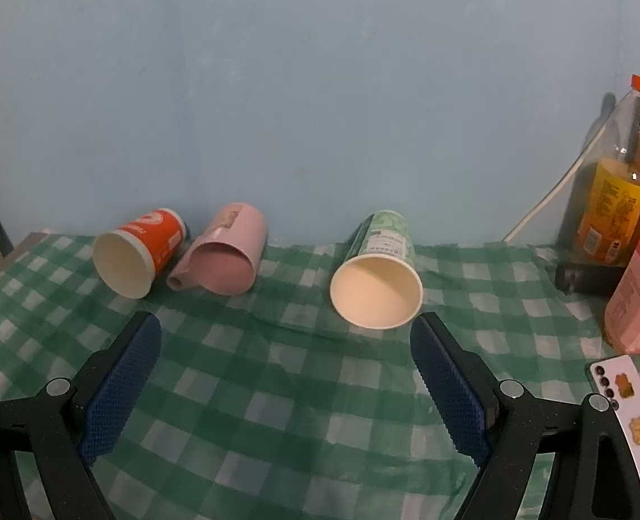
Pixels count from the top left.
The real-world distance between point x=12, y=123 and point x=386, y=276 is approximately 616 mm.
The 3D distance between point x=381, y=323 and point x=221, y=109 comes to 294 mm.
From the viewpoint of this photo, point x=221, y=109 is 360 mm away.
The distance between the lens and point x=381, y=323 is 340 mm.
